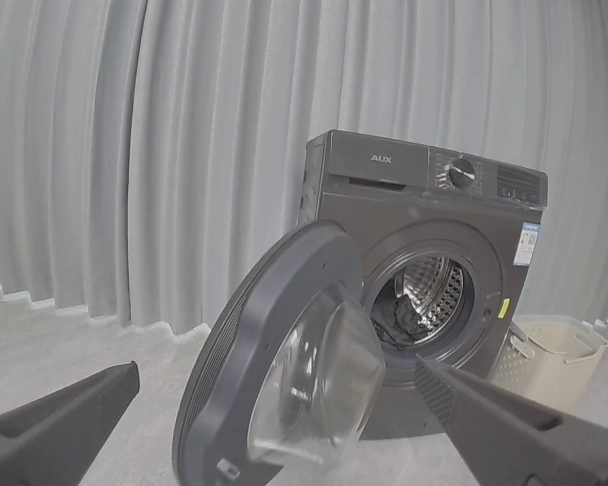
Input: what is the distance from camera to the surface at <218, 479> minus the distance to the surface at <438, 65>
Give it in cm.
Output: -73.7
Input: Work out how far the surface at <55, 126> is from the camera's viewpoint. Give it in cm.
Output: 85.7
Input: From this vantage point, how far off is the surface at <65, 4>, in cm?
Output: 72.1
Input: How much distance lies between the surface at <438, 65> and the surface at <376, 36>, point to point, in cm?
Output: 28.0
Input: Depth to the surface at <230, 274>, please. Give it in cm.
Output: 115.4
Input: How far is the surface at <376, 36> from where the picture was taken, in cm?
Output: 95.9
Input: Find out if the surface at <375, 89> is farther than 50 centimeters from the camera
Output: Yep.
